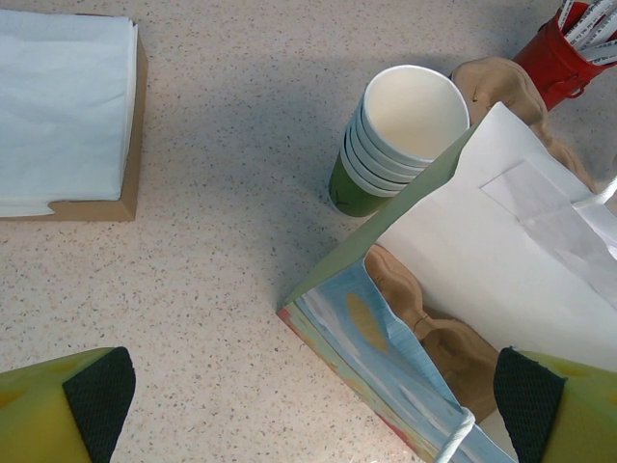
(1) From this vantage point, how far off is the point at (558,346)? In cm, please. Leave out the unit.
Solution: 28.1
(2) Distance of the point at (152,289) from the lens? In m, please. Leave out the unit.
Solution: 0.375
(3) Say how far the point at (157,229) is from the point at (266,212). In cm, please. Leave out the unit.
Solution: 11.7
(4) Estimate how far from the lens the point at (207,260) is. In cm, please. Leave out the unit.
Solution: 39.5
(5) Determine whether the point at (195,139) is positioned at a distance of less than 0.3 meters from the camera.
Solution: Nope.
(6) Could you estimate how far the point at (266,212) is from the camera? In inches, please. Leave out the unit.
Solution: 16.7
